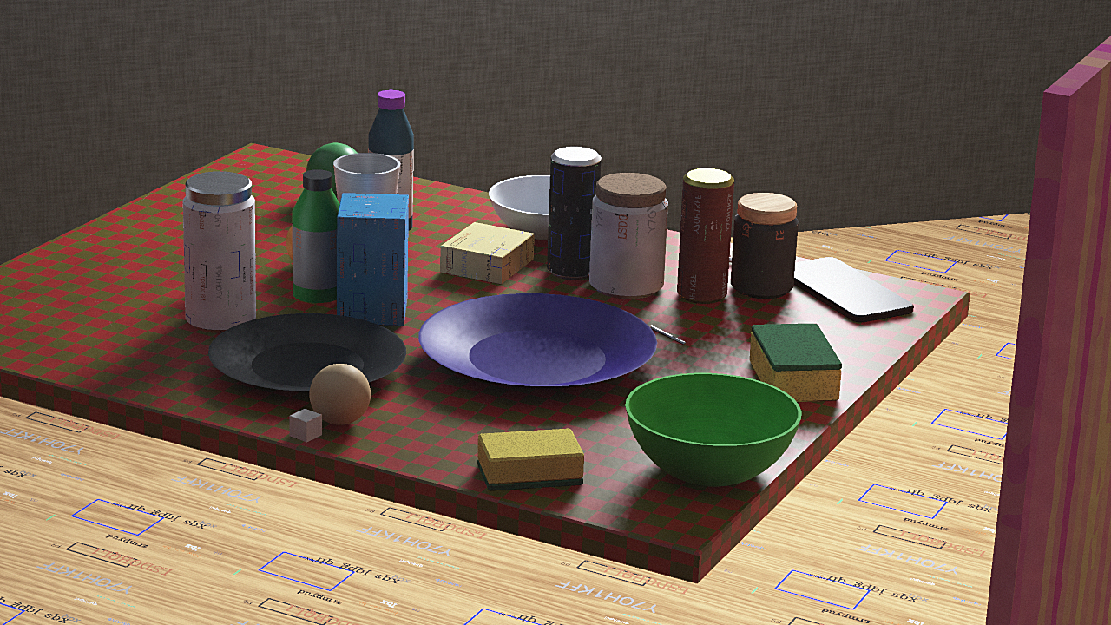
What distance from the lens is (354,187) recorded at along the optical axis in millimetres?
2779

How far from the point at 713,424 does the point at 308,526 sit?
1.955 m

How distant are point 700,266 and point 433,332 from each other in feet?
1.003

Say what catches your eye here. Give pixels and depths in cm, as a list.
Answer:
- jar (628,235): 270.4 cm
- bowl (713,422): 240.8 cm

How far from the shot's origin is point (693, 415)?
2.409 meters

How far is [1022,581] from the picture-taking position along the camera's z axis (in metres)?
2.089

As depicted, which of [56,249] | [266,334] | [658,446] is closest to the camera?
[658,446]

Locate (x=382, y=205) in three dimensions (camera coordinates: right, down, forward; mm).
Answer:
(-175, -108, 2640)

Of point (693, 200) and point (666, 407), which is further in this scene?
point (693, 200)

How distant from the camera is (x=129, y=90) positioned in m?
5.055

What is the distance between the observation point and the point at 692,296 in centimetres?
272.8

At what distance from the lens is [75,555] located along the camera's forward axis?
163.38 inches

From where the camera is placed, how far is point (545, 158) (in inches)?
211.69

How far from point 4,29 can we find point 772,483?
9.687 ft

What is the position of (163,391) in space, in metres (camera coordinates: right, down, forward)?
(-0.372, 0.075, 2.480)

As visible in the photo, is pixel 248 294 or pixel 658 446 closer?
pixel 658 446

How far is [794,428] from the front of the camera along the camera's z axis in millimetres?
2308

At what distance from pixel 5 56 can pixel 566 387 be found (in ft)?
8.897
